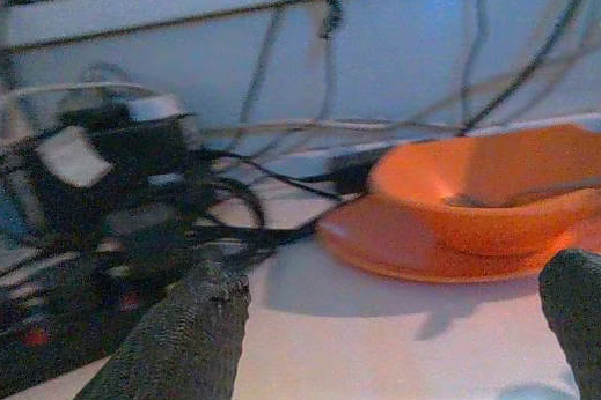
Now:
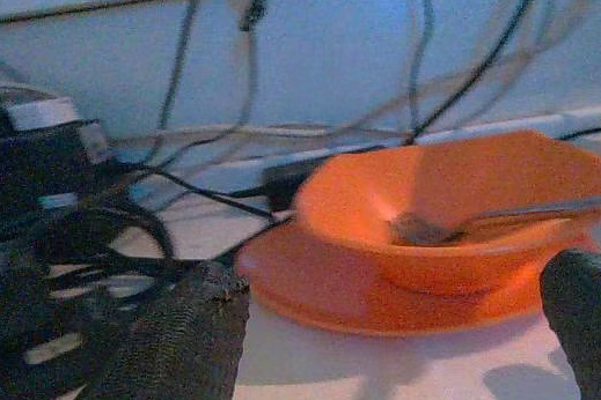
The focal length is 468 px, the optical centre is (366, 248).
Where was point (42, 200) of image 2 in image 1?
[153, 179]
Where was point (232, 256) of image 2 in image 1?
[313, 226]
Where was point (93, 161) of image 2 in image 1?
[189, 148]
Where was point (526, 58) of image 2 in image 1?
[569, 60]
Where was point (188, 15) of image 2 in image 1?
[271, 25]
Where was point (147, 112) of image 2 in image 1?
[233, 108]
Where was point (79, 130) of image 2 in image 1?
[179, 121]
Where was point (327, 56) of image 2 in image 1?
[390, 59]
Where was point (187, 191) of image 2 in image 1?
[266, 175]
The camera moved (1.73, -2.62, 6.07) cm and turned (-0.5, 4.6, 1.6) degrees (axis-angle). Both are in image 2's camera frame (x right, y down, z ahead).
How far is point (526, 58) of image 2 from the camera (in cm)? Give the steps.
Same point in image 1: (569, 60)
Lens distortion: small
With the camera's turn undone = (569, 60) rotated by (0.5, -4.6, -1.6) degrees = (521, 56)
Parallax in x = 521 - 526 = -5 px, too small to triangulate
Depth by eye: about 45.4 cm
